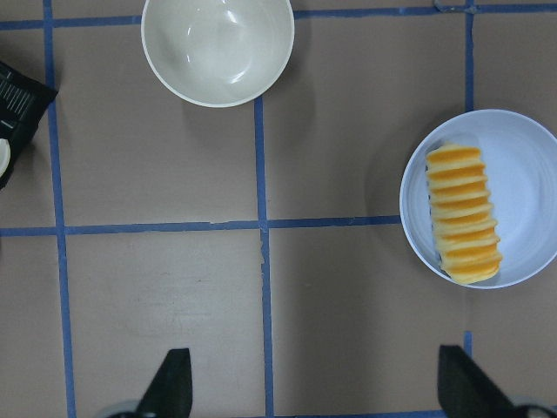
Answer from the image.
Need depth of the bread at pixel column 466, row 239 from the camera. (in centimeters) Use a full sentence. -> The bread at pixel column 466, row 239 lies at roughly 42.6 centimeters from the camera.
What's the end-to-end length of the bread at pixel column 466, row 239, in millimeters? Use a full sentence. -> The longest measurement of the bread at pixel column 466, row 239 is around 150 millimeters.
